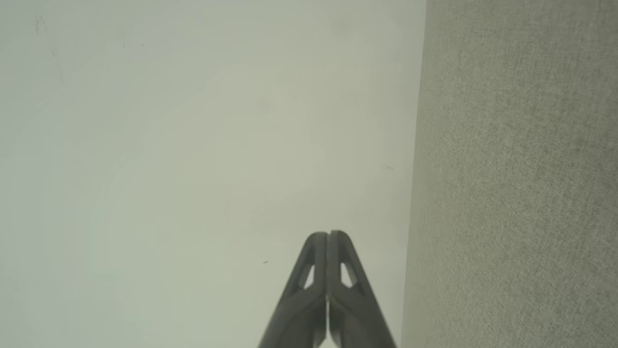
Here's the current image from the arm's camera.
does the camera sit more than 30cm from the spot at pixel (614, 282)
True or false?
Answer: False
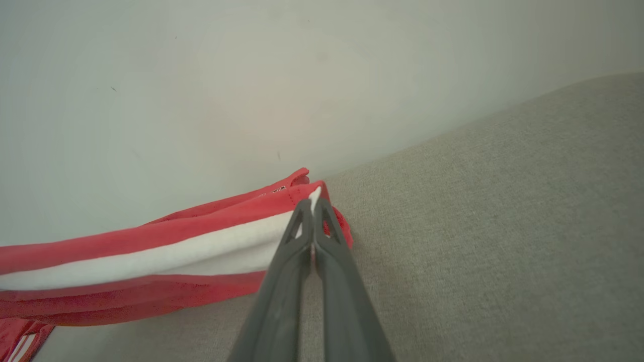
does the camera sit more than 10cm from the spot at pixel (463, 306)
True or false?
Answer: True
